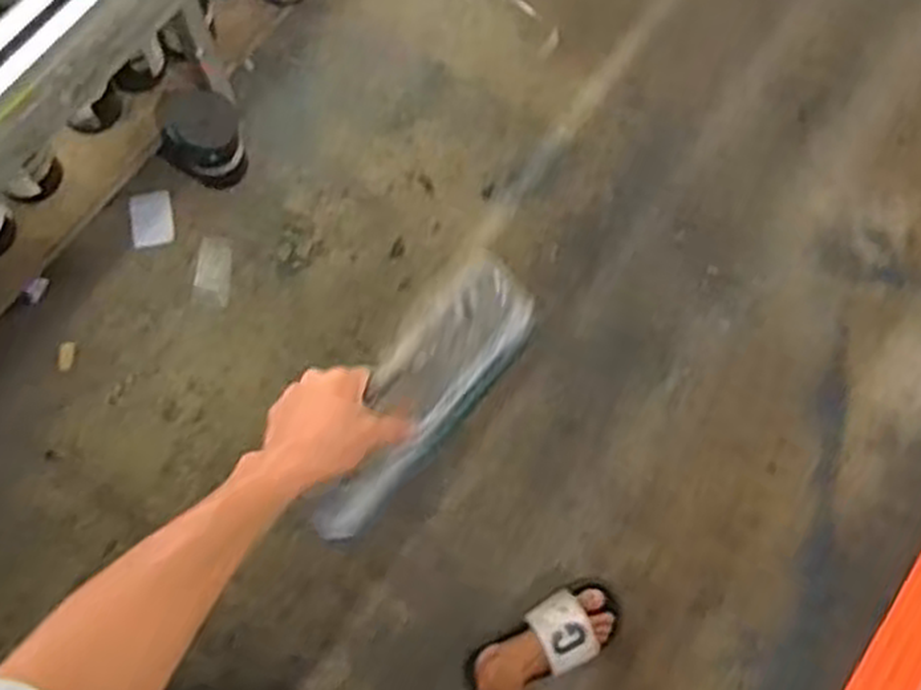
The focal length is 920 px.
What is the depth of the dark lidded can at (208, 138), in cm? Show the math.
Endpoints: (206, 89), (206, 187)
True span ≈ 17.1 cm
Span in the image = 187 - 89 = 98 px
Depth = focal length * true span / span in the image = 920 * 17.1 / 98 = 160.5 cm
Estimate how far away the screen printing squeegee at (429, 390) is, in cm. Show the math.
Endpoints: (517, 279), (311, 520)
True span ≈ 26.2 cm
Span in the image = sqrt((517 - 311)^2 + (520 - 279)^2) = 317 px
Depth = focal length * true span / span in the image = 920 * 26.2 / 317 = 76.0 cm
